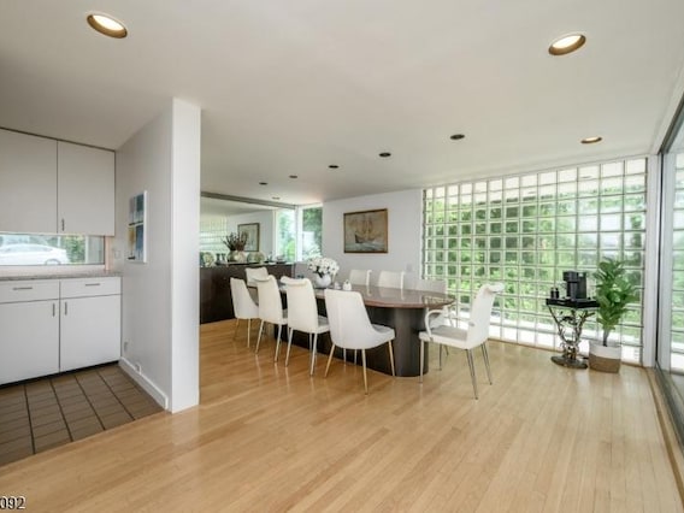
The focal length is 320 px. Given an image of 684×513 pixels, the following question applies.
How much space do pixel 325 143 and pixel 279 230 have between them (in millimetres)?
4745

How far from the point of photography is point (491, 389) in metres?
2.78

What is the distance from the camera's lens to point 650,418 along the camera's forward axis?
2.30 meters

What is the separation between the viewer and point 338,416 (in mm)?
2309

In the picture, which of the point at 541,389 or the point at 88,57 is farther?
the point at 541,389

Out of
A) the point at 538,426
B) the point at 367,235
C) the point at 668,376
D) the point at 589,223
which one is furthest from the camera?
the point at 367,235

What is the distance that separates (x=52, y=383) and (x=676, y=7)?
4803mm

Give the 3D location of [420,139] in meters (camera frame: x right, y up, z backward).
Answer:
(0.76, 1.13, -3.06)

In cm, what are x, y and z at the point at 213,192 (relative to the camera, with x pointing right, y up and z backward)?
(-229, 115, -574)

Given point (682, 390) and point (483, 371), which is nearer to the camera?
point (682, 390)

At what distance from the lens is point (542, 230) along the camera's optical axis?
3.99 meters

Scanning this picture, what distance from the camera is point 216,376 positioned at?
305cm

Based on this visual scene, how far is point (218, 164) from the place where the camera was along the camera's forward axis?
13.2ft

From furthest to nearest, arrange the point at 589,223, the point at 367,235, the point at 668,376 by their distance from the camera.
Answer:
1. the point at 367,235
2. the point at 589,223
3. the point at 668,376

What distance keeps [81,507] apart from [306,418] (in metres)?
1.23

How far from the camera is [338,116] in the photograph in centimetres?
256

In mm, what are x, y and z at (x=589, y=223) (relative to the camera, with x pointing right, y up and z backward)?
(2883, 387, -3681)

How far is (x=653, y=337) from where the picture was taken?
3.31 m

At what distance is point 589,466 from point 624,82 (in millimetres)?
2316

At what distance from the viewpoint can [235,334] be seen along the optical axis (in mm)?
4637

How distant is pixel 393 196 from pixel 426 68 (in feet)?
12.7

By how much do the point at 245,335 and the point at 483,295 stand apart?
3.40m
